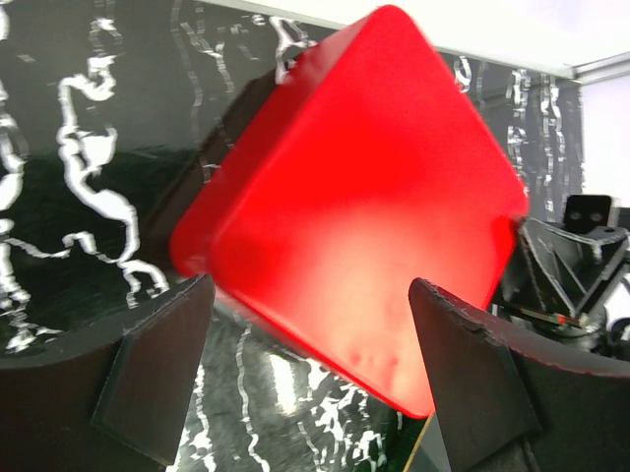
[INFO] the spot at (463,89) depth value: 39.0 centimetres.
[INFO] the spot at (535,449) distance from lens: 7.3 centimetres.
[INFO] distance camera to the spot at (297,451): 26.1 centimetres.
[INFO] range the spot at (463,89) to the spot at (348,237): 27.9 centimetres.
